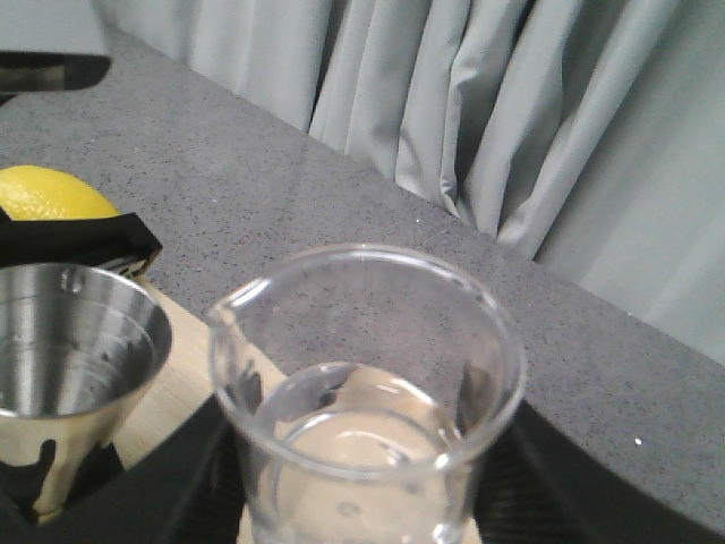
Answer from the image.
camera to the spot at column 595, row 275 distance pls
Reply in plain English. Maybe 55.3 cm.
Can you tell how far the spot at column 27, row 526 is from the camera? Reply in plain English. The camera is 13.0 cm from the spot at column 27, row 526.
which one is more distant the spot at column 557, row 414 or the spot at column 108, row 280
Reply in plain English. Farther: the spot at column 557, row 414
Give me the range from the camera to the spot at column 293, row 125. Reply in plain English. It's about 63.9 cm away.
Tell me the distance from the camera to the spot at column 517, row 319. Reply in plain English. It's about 46.1 cm away.
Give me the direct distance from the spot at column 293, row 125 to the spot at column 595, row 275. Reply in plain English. About 36.5 cm apart.
